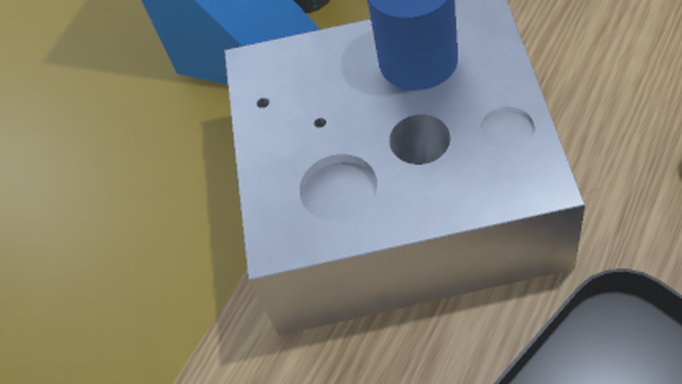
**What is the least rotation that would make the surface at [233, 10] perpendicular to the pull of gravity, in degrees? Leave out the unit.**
58

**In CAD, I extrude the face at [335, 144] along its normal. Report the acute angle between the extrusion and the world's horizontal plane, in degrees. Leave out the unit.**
90

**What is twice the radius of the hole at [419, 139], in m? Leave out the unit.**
0.03

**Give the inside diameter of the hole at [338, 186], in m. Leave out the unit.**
0.04

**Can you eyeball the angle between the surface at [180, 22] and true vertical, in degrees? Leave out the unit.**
0

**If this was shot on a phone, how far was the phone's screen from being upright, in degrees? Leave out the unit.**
57

